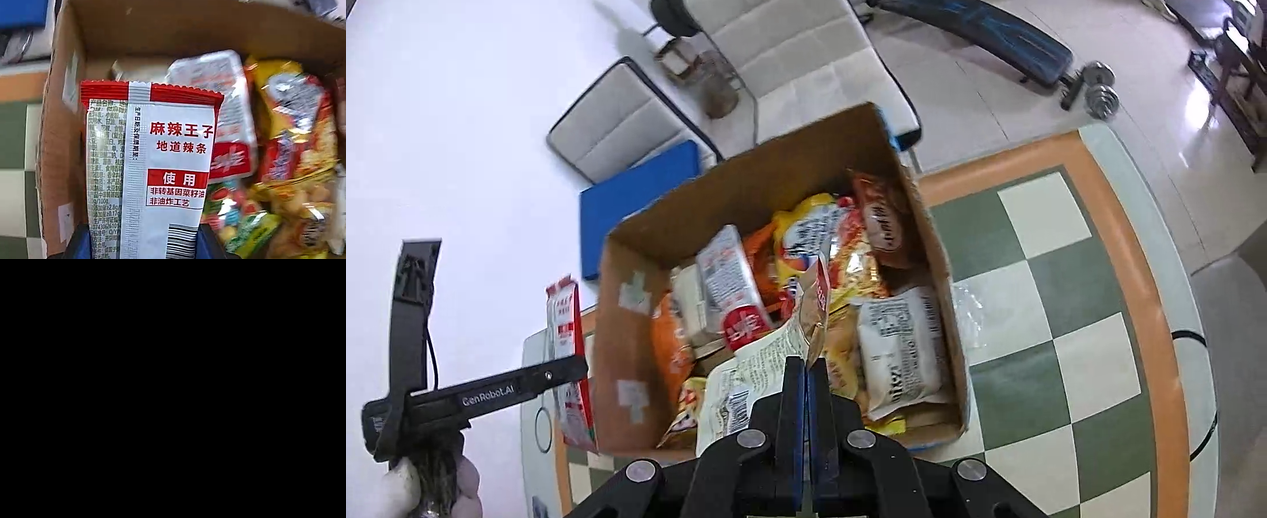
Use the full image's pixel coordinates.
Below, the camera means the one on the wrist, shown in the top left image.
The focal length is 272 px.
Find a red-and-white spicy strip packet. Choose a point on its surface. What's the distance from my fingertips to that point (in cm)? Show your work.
Where the fingertips would meet: pixel (139, 230), depth ≈ 13.1 cm
Red-and-white spicy strip packet: pixel (146, 195), depth ≈ 10.2 cm
Forward = object depth - fingertip depth = 10.2 - 13.1 = -2.9 cm
Right of the fingertips ≈ 0.3 cm
Down from the fingertips ≈ -2.1 cm
Straight-line distance = sqrt(forward^2 + right^2 + down^2) = sqrt((-2.9)^2 + 0.3^2 + (-2.1)^2) = 3.6 cm
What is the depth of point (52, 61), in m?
0.17
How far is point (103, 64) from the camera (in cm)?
26.9
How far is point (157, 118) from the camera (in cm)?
10.0
